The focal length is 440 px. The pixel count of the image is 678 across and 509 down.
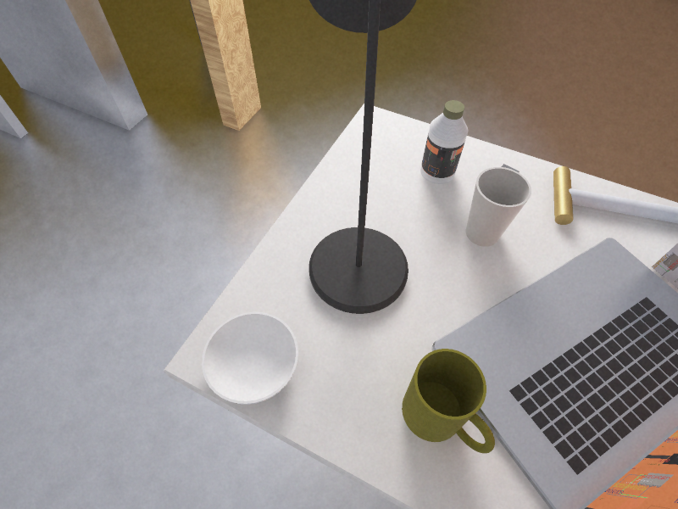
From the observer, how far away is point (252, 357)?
0.583m

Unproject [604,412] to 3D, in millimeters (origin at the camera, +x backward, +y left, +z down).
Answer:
(-535, -325, 194)

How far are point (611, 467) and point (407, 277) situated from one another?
1.083 feet

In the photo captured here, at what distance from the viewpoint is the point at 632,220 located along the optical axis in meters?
0.721

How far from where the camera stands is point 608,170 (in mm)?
1913

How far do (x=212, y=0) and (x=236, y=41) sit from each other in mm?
215

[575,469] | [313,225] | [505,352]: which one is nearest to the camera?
[575,469]

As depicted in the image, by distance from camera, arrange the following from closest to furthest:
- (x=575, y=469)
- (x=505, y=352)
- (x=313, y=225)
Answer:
1. (x=575, y=469)
2. (x=505, y=352)
3. (x=313, y=225)

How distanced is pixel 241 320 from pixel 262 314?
3.0 centimetres

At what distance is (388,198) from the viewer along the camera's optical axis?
29.40 inches

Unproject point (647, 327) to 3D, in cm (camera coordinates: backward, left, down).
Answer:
(-59.9, -42.2, 10.0)

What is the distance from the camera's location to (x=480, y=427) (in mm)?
449

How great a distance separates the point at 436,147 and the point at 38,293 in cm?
153.3

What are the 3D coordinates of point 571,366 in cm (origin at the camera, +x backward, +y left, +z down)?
(-56.9, -30.3, 14.5)

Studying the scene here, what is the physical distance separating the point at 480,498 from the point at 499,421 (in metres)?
0.089

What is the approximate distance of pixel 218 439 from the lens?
4.227ft

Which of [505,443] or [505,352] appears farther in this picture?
[505,352]

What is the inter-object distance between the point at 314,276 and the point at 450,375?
23.2cm

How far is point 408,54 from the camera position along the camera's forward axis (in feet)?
7.915

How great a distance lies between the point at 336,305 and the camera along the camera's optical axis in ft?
2.021

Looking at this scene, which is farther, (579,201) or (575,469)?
(579,201)

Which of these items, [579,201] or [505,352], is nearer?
[505,352]

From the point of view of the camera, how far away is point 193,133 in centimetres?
204.3
